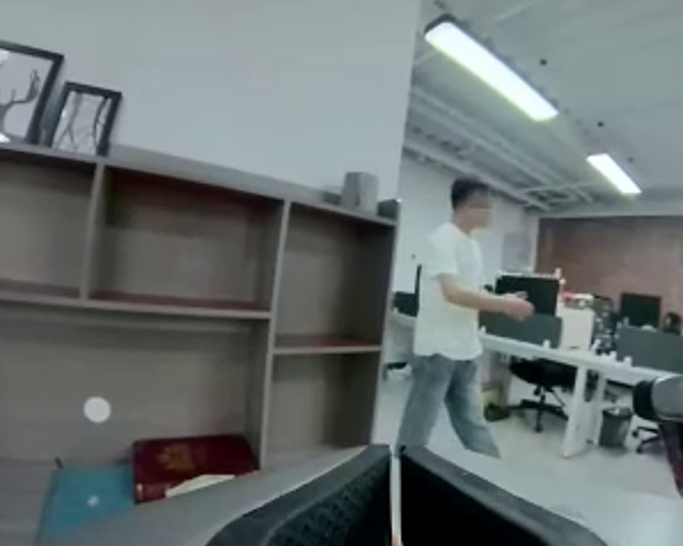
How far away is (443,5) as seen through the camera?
6.009ft

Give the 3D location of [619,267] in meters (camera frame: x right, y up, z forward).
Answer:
(3.912, 0.098, 3.978)

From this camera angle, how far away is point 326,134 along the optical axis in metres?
0.80

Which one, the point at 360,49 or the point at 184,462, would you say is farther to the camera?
the point at 360,49

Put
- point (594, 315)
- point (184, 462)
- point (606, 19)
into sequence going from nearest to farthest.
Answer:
1. point (184, 462)
2. point (606, 19)
3. point (594, 315)

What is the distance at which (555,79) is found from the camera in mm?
2249

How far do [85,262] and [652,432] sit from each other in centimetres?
384.0

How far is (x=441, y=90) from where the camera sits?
275.7 cm

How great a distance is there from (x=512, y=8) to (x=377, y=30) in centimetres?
157.5

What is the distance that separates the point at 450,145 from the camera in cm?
379.9

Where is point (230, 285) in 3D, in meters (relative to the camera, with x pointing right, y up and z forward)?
(-0.232, -0.026, 0.716)

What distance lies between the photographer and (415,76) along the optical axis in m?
2.62

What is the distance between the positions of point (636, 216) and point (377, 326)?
516.3 cm

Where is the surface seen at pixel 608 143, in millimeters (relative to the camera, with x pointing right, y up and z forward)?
(2800, 1418, 2926)

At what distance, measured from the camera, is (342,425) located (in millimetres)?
844

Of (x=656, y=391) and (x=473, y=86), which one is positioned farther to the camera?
(x=473, y=86)

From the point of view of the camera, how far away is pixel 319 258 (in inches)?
31.89

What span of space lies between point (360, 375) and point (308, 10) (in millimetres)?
904

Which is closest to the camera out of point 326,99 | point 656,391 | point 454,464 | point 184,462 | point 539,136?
point 454,464

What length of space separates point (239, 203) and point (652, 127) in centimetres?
375.9

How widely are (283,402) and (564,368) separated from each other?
2757 millimetres

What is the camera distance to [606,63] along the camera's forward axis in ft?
6.12

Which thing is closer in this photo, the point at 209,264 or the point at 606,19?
the point at 209,264
